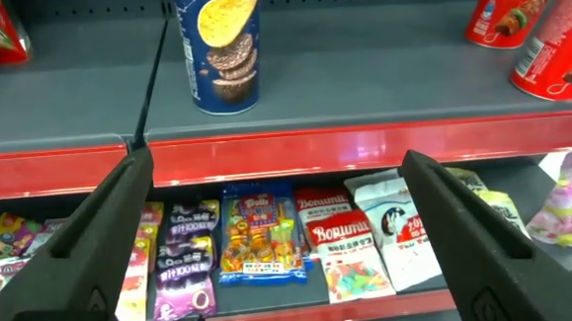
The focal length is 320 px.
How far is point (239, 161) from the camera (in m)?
0.282
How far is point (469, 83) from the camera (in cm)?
32.8
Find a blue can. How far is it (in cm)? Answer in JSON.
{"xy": [217, 14], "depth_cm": 23.8}
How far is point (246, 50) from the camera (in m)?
0.263
